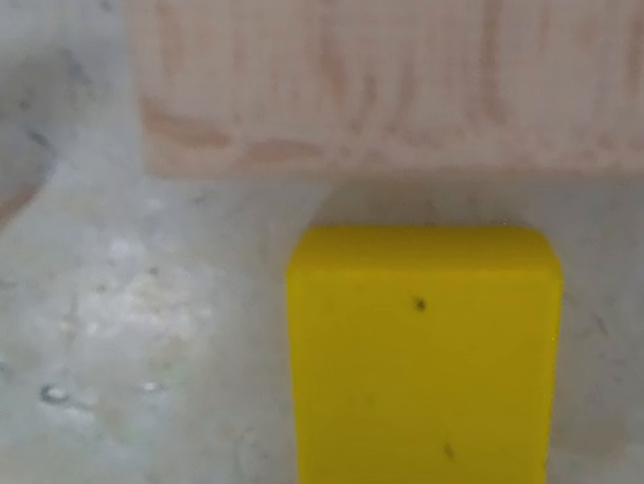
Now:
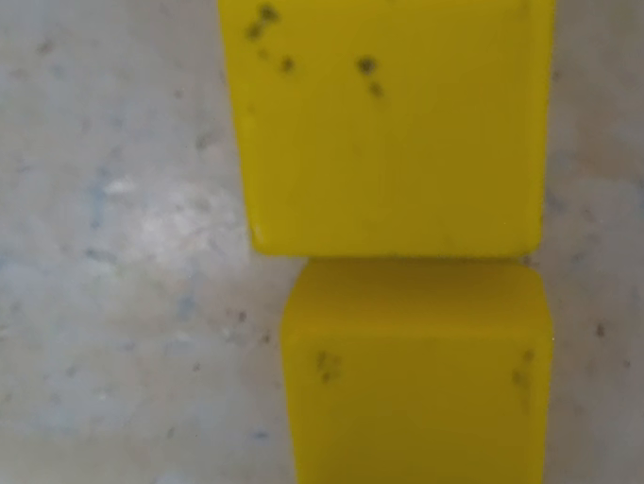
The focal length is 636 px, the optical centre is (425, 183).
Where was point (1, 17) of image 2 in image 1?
out of view
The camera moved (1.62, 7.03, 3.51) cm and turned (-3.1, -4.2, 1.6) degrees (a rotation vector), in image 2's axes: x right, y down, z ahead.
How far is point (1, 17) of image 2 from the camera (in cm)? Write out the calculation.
In image 1: out of view, so can't triangulate
Depth by eye: about 6.8 cm
